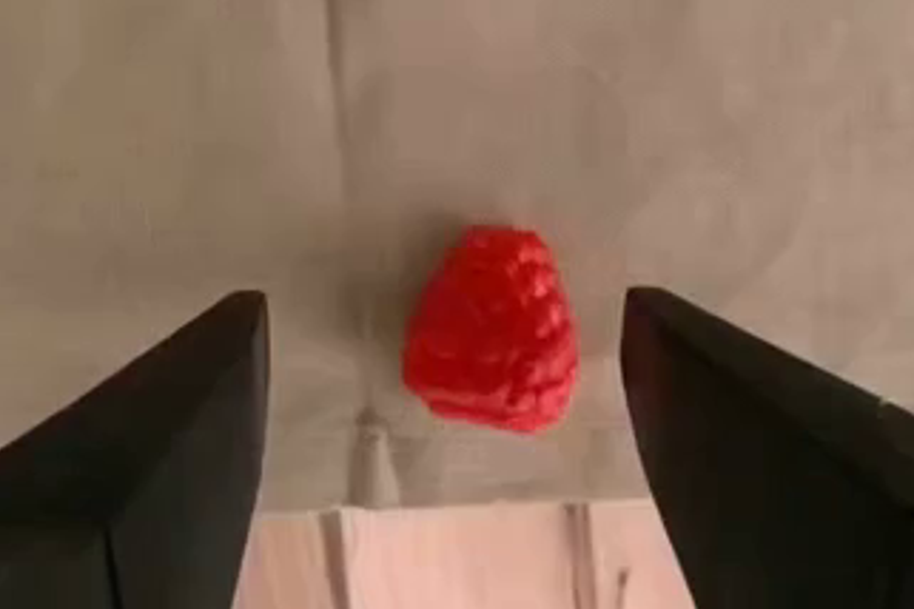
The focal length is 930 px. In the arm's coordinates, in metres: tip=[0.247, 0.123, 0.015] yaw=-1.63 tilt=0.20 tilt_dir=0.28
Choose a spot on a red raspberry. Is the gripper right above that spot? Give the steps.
Red raspberry: pixel (488, 354)
Where the gripper would land: (457, 293)
Offset right in the image ≈ 0.004 m
Offset up in the image ≈ -0.007 m
Image right, in the arm's axes = (cos(yaw), sin(yaw)) = (cos(-1.63), sin(-1.63)) = (-0.059, -0.998)
Image up, in the arm's axes = (-sin(yaw), cos(yaw)) = (0.998, -0.059)
Move = offset right × image right + offset up × image up = 0.004 × (-0.059, -0.998) + (-0.007) × (0.998, -0.059) = (-0.007, -0.004) m
New position = tip + move = (0.247, 0.123) + (-0.007, -0.004) = (0.240, 0.119) m
Distance to move = √((-0.007)² + (-0.004)²) = 0.008 m
Lined up (within 0.02 m)? 0.008 < 0.02, so yes
